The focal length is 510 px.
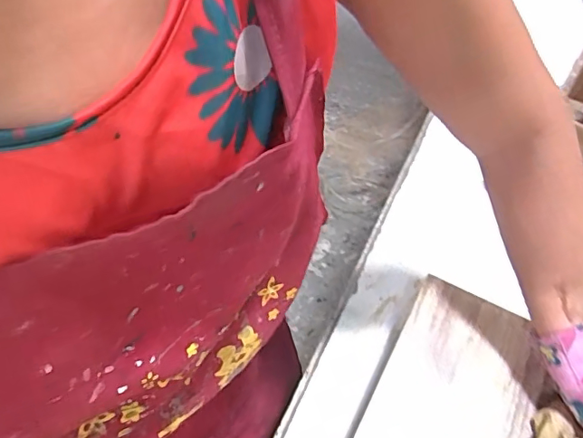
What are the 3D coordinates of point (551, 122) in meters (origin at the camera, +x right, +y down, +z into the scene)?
(0.177, -0.064, 0.348)

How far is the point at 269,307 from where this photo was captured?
1.223 feet

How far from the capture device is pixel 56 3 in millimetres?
160

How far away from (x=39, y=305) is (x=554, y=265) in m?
0.349

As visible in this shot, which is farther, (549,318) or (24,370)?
(549,318)

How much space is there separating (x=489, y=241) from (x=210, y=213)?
65.7cm

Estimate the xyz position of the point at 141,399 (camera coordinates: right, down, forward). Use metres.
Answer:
(-0.093, 0.113, 0.309)

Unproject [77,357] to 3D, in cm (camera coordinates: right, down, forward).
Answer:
(-9.9, 6.4, 23.0)

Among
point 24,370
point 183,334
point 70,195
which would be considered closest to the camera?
point 70,195

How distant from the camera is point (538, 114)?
34.6 cm

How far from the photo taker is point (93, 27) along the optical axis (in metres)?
0.169

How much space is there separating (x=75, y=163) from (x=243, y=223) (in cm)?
9.6

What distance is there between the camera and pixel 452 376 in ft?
1.355

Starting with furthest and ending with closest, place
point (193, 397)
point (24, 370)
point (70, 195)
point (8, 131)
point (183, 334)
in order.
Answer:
point (193, 397), point (183, 334), point (24, 370), point (70, 195), point (8, 131)

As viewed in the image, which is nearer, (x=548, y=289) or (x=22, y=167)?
(x=22, y=167)

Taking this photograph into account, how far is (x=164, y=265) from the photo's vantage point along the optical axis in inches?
9.72

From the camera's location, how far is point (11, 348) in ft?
0.669

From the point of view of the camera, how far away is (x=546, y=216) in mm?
375

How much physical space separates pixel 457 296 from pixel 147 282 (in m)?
0.311

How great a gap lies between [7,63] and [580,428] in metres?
0.417

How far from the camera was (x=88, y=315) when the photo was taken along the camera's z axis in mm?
224

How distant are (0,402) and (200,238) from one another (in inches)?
4.41
